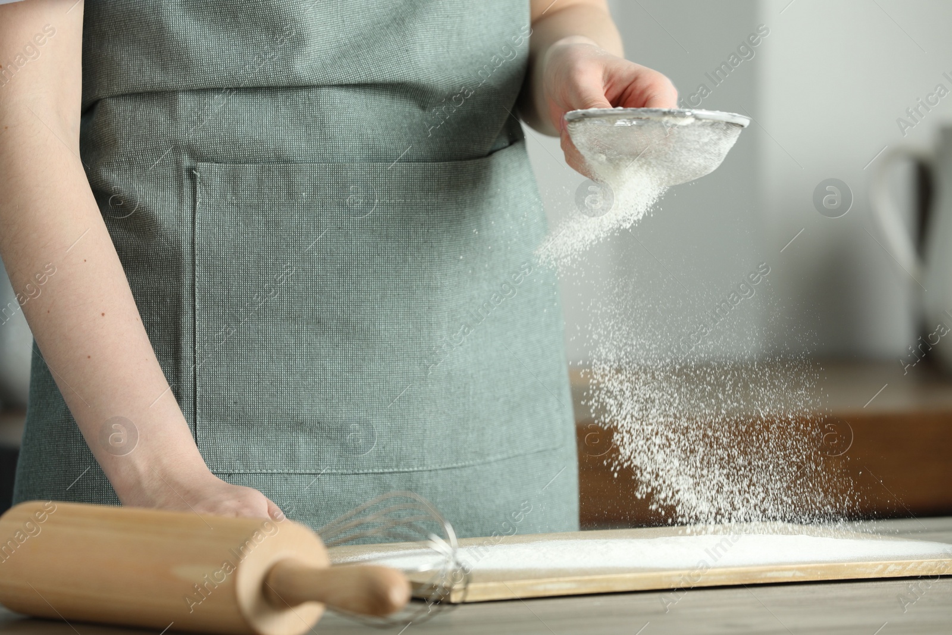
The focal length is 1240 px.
Find the depth of the apron pocket at (374,316). (in cm) -> 78.7 centimeters
Give the depth of the metal whisk at (404,529) relative to the camera. (in cm) -> 79.4 centimeters
How far from the camera would you say pixel (122,93) is, in cm? -> 77.9 centimeters
Is pixel (477,56) nearer to the point the photo was taken from than pixel (63,198)? -> no
Report the depth value at pixel (510,9). (in cm) -> 85.9 centimeters
I need the actual distance from the metal whisk at (404,529) to the apron pocket at (374,316), not the on-screen one. (in cm) -> 13.8 centimeters
